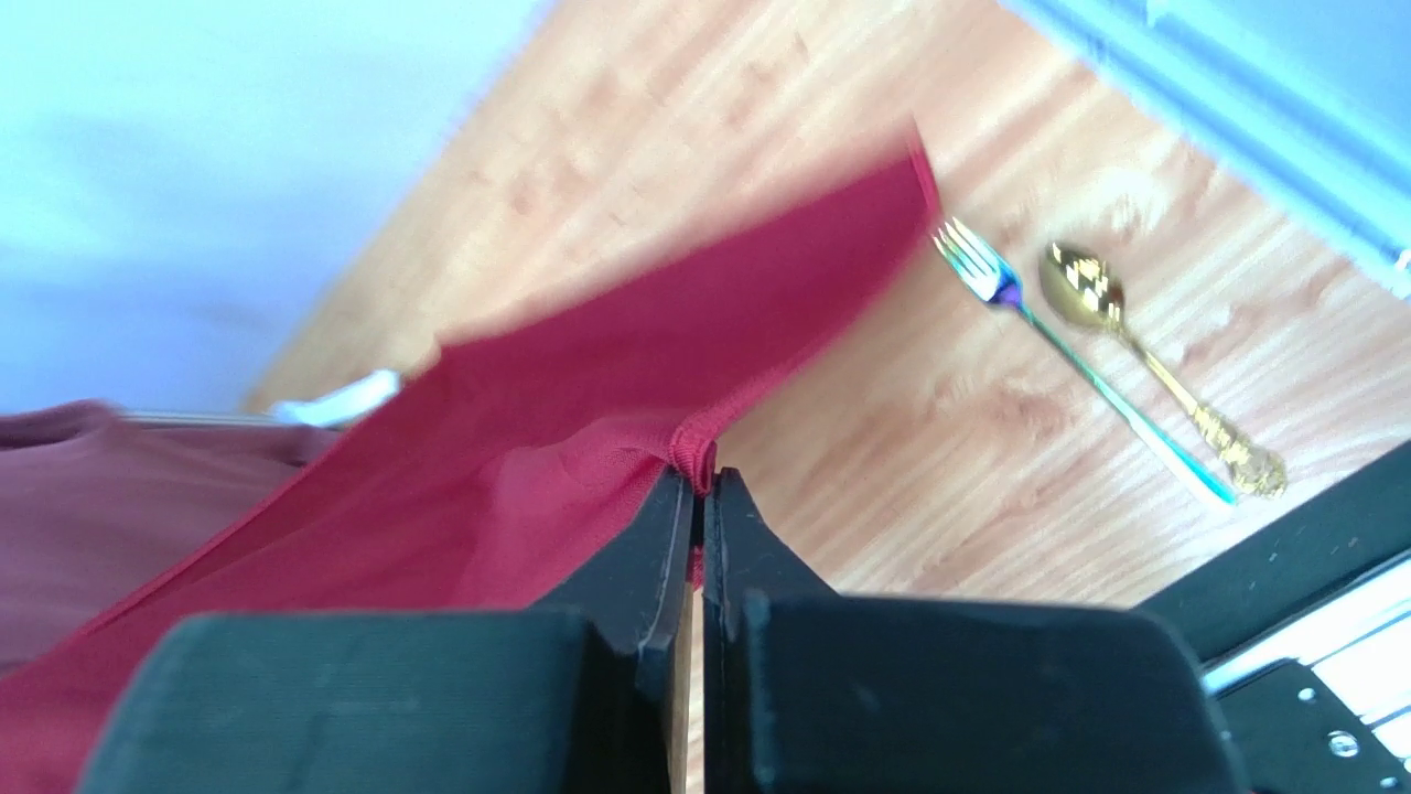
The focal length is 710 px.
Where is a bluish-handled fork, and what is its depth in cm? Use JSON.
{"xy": [982, 268], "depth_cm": 44.0}
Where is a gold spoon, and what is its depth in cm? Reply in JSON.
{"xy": [1080, 285], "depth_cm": 40.9}
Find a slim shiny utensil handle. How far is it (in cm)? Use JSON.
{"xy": [1203, 483], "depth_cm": 36.5}
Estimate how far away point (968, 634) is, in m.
0.033
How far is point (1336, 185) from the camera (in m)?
0.355
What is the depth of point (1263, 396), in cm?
35.7
